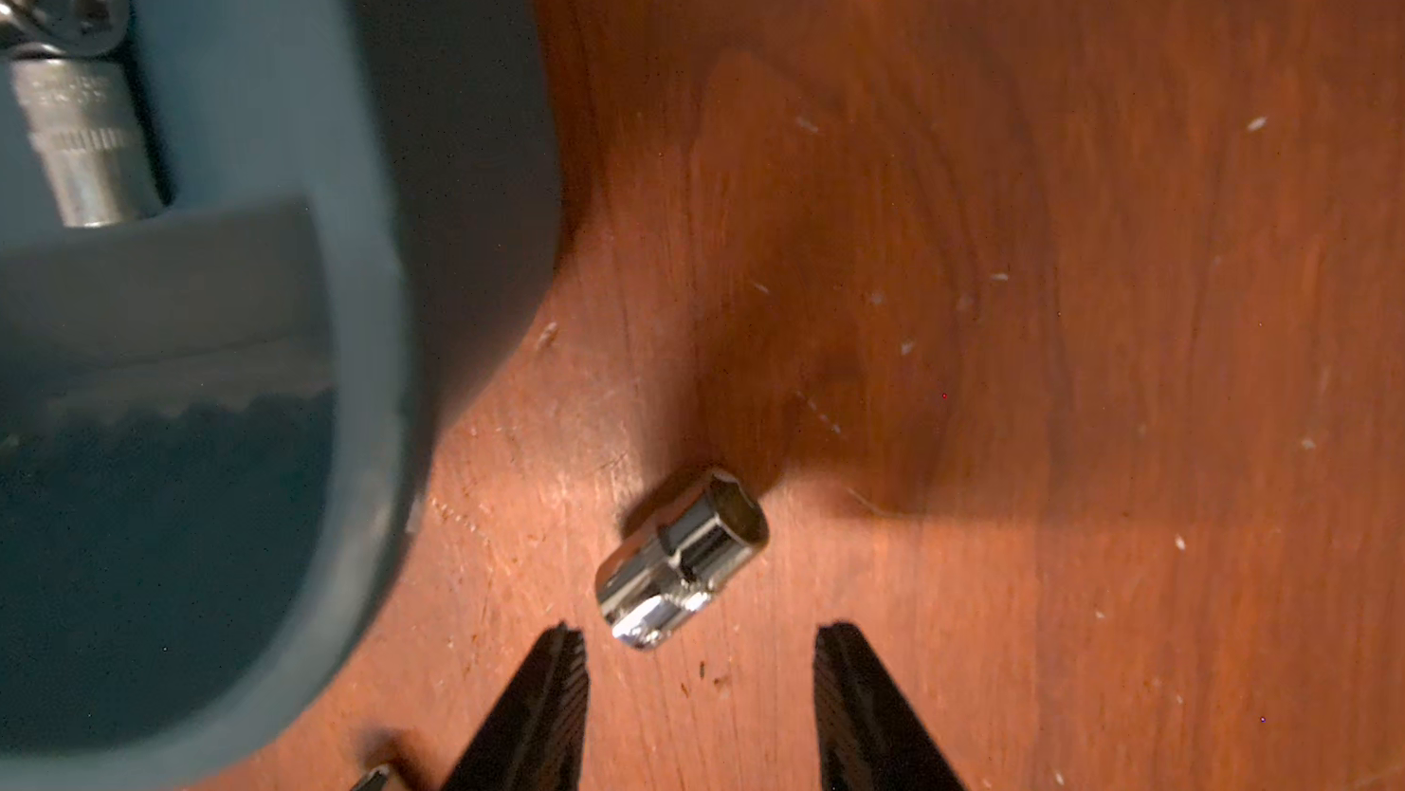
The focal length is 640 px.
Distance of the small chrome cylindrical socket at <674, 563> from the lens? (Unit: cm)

roughly 10.4 cm

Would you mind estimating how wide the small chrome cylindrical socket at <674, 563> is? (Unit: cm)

roughly 1.6 cm

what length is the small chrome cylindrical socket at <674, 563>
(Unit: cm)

roughly 3.1 cm

